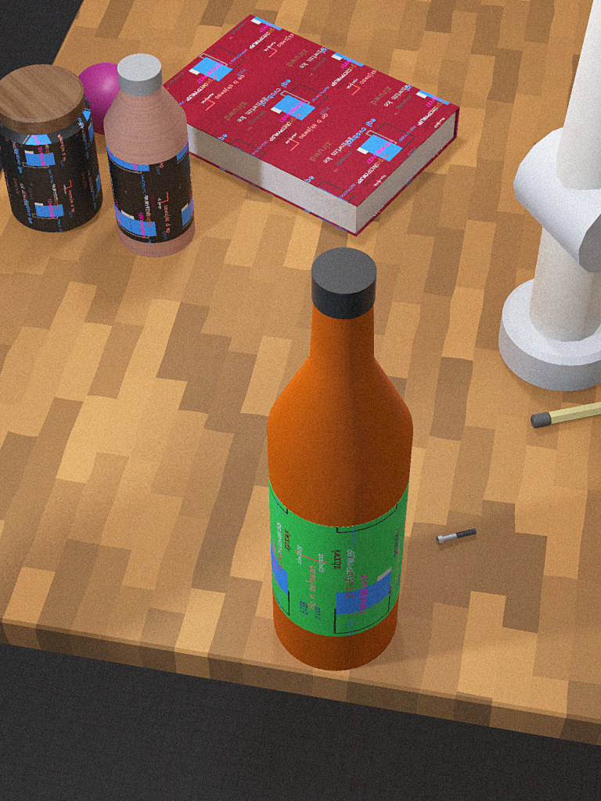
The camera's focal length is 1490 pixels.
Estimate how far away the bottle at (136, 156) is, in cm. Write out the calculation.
Physical size ≈ 5.8 cm
Endpoints: (108, 160), (189, 151)
Size in the image = √((189 - 108)² + (160 - 151)²) = 81 px
Distance from the camera = focal length · physical size / size in the image = 1490 · 5.8 / 81 = 106.7 cm
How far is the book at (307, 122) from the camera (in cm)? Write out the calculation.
Physical size ≈ 21.1 cm
Endpoints: (188, 65), (416, 175)
Size in the image = √((416 - 188)² + (175 - 65)²) = 253 px
Distance from the camera = focal length · physical size / size in the image = 1490 · 21.1 / 253 = 124.3 cm
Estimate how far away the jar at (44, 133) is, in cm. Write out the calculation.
Physical size ≈ 12.4 cm
Endpoints: (35, 65), (59, 231)
Size in the image = √((59 - 35)² + (231 - 65)²) = 168 px
Distance from the camera = focal length · physical size / size in the image = 1490 · 12.4 / 168 = 110.0 cm
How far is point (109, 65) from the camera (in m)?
1.174
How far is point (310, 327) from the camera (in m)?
1.069
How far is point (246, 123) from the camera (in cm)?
116.5
